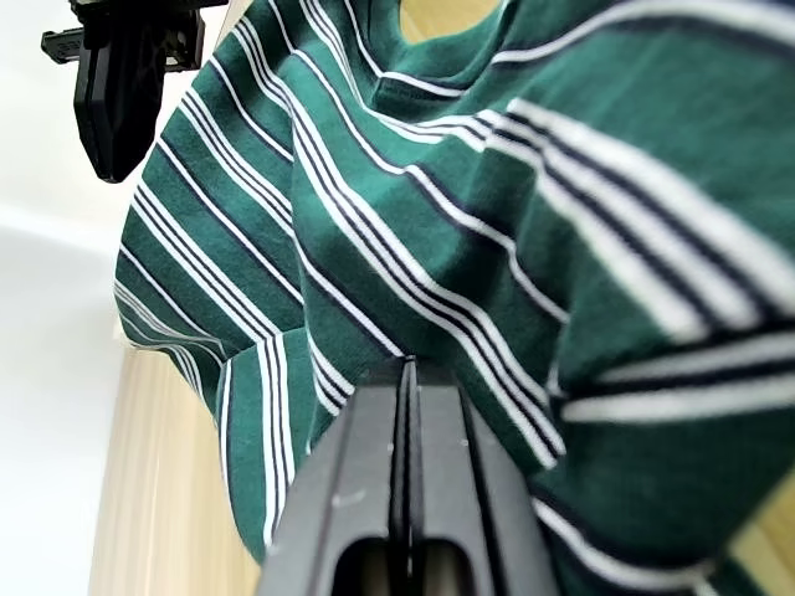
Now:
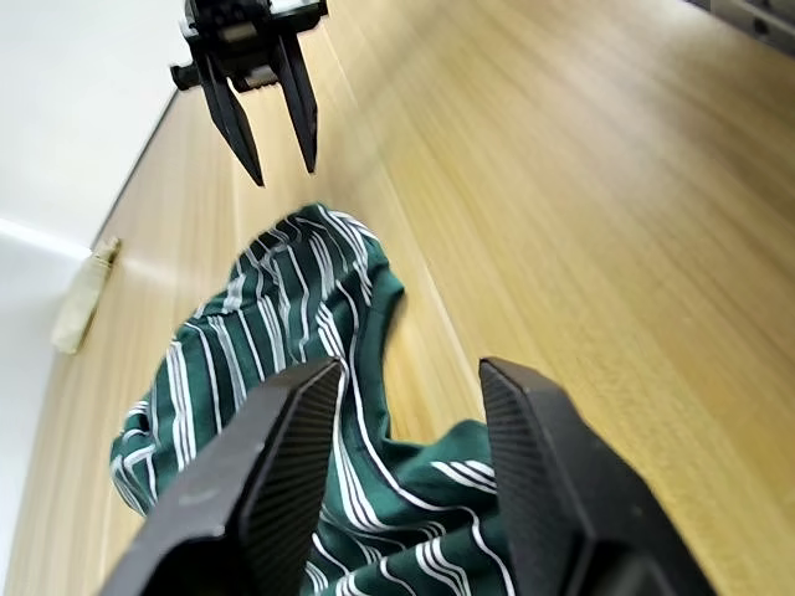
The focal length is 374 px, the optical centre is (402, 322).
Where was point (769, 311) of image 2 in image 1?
out of view
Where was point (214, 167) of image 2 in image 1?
hidden
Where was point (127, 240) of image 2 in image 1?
hidden
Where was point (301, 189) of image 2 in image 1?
hidden
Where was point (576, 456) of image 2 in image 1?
on the gripper
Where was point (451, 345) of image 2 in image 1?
hidden
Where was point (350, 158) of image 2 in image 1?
hidden
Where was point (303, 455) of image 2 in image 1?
on the gripper
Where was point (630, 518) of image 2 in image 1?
on the gripper
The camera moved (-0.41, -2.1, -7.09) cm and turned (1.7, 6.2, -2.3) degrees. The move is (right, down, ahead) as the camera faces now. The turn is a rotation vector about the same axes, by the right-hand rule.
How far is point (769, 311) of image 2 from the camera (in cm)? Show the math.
Match in image 1: out of view, so can't triangulate
Depth by eye ≈ 12.2 cm
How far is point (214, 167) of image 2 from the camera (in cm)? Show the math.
Match in image 1: hidden, so can't triangulate
Depth by eye ≈ 49.6 cm
